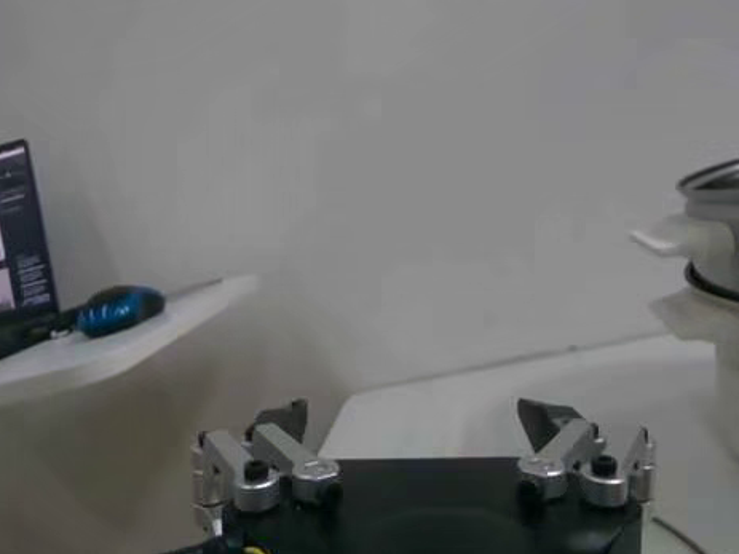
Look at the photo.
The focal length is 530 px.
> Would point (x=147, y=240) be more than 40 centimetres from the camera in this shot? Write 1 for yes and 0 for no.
1
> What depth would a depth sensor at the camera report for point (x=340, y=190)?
Around 71.4 centimetres.
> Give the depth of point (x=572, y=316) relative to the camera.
Around 69.1 centimetres.
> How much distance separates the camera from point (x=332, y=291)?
Around 74.3 centimetres.
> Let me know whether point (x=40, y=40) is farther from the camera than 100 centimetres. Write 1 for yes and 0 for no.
0
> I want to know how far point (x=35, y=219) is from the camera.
Around 72.2 centimetres.
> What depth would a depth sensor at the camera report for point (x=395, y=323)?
Around 73.7 centimetres.
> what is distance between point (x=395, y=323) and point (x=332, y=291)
Around 9.8 centimetres.
